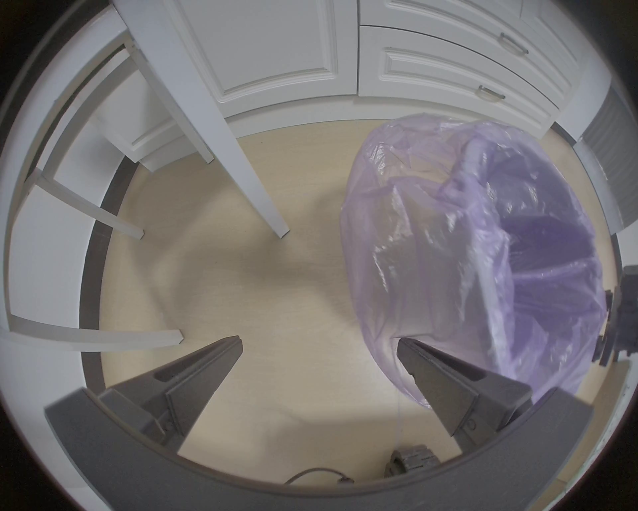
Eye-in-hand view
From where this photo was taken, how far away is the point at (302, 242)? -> 332 millimeters
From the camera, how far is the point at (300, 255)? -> 325 millimeters
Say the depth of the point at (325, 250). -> 323 millimeters
